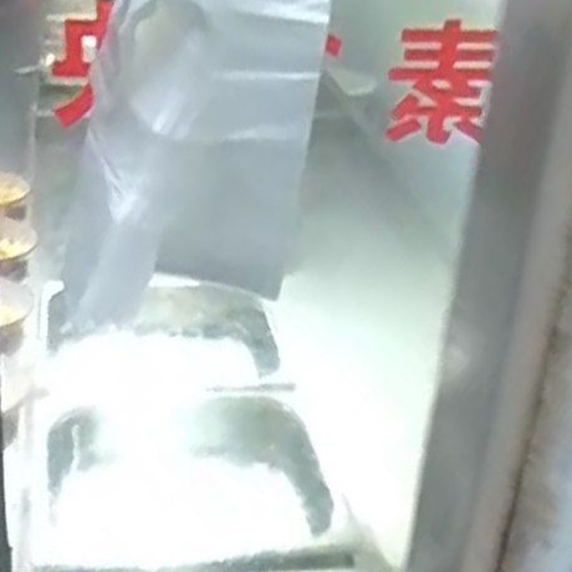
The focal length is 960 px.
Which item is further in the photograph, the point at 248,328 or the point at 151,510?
the point at 248,328

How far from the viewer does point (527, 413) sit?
9.51 inches

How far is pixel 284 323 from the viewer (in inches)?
46.40

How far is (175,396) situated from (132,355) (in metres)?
0.111

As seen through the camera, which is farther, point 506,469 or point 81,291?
point 81,291

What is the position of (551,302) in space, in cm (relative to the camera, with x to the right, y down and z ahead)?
(6.1, 0.4, 22.7)

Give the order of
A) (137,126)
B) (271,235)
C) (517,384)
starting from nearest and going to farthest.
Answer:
(517,384), (137,126), (271,235)

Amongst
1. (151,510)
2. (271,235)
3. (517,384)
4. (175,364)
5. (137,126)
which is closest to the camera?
(517,384)

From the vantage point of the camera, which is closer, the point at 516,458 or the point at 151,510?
the point at 516,458

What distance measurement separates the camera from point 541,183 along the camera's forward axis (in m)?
0.221

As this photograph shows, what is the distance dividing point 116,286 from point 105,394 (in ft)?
2.503

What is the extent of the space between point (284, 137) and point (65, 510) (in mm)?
725

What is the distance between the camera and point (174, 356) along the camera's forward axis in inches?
53.32

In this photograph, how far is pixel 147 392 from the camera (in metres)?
1.366

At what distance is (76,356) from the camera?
4.250 feet

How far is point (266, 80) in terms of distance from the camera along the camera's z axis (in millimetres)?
572

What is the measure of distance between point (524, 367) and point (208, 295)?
43.79 inches

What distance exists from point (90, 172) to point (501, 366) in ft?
1.330

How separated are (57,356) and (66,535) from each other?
0.245 m

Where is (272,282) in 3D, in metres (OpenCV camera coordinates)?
(-0.009, -0.002, 0.672)

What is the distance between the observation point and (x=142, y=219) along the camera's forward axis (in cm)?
56.8

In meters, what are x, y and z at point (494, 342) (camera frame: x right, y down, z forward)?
(0.053, 0.014, 0.251)

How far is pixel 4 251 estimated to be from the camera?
1344 mm
